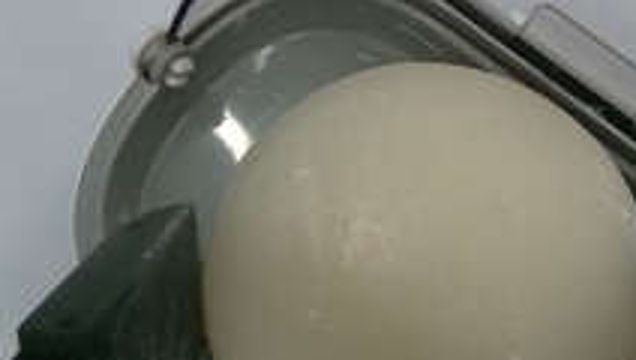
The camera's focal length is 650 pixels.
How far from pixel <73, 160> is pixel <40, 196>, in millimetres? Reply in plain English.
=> Roughly 14 mm in a straight line.
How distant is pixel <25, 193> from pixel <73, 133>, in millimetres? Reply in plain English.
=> It comes to 21 mm.
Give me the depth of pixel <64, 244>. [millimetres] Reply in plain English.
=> It's roughly 178 mm from the lens.
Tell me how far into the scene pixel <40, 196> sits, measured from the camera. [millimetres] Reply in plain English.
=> 183 mm from the camera.
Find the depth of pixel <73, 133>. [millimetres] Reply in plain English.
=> Roughly 183 mm from the viewpoint.
